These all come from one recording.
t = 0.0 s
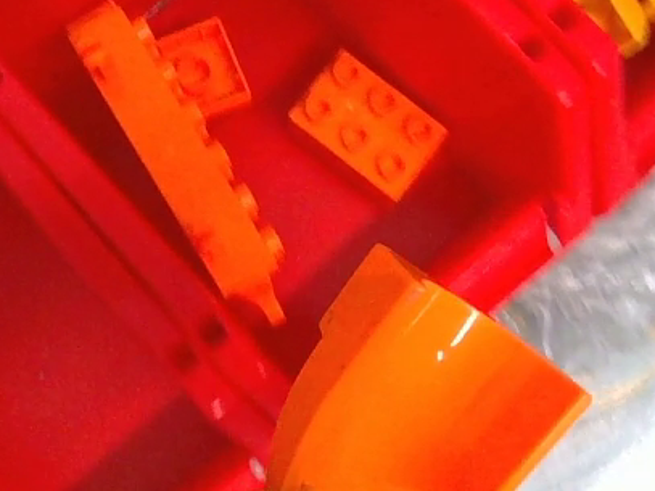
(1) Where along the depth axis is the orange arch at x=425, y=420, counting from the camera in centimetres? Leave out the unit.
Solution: 8.5
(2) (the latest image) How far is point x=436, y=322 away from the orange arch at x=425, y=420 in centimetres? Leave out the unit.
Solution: 1.4
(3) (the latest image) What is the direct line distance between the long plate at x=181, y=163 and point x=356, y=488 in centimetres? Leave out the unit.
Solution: 13.3
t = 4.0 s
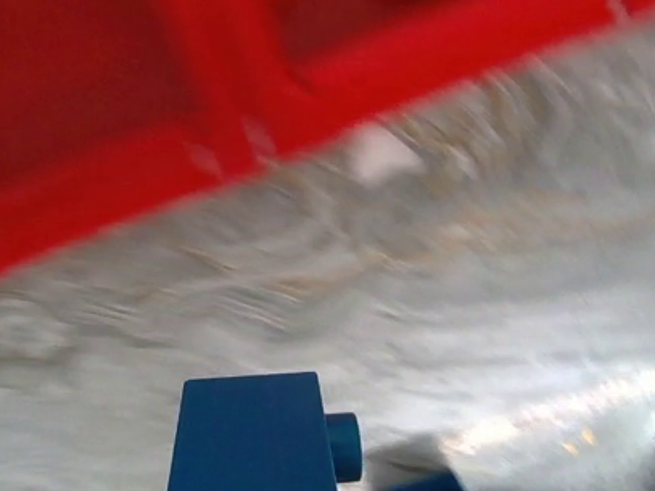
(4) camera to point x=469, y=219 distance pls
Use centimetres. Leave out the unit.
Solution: 22.2
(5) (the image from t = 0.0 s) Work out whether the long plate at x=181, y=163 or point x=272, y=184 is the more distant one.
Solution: point x=272, y=184
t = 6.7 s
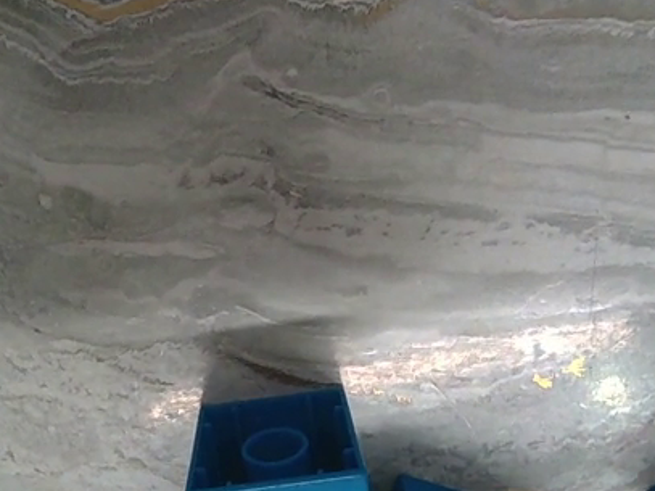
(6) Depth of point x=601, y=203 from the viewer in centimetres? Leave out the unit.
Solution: 13.1
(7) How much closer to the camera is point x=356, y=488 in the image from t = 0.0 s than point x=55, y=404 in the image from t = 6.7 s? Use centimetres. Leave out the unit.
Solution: 4.4
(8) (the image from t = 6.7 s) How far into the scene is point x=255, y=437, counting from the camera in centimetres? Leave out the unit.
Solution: 12.3
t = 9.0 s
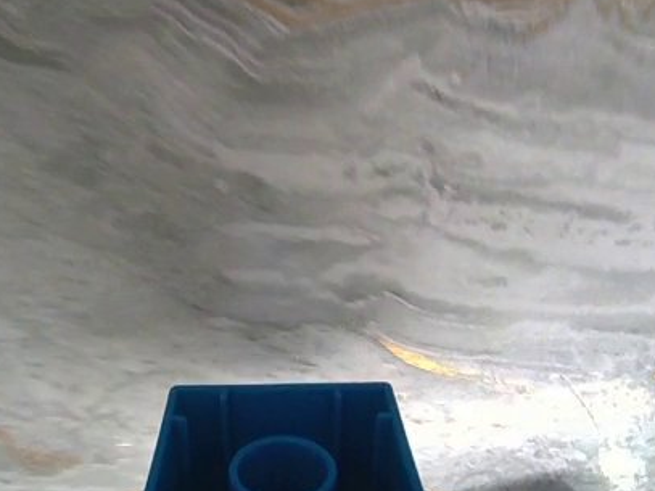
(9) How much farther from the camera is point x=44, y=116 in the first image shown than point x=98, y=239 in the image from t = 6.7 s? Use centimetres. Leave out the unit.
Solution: 3.8
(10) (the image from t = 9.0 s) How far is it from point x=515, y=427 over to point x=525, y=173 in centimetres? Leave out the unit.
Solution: 5.9
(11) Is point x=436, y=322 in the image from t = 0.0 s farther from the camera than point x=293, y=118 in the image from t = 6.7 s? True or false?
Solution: false
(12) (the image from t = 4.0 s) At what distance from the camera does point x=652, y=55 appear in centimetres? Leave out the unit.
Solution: 22.2
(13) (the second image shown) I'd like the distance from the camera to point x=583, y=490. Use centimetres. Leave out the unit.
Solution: 23.6
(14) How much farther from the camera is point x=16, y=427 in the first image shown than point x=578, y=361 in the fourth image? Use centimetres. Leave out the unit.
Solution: 7.4
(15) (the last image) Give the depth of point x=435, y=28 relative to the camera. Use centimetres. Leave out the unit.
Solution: 13.4
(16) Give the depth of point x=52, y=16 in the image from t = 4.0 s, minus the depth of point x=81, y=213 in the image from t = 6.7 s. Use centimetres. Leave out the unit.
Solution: 7.9
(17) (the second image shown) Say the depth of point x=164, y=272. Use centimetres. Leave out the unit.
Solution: 21.3
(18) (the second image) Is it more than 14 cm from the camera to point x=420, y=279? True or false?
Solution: true
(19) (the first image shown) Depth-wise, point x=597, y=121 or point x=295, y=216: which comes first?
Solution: point x=597, y=121
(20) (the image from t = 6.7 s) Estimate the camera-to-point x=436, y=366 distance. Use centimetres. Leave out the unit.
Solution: 13.6
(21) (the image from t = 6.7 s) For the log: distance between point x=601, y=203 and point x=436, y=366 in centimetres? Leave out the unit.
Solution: 4.6
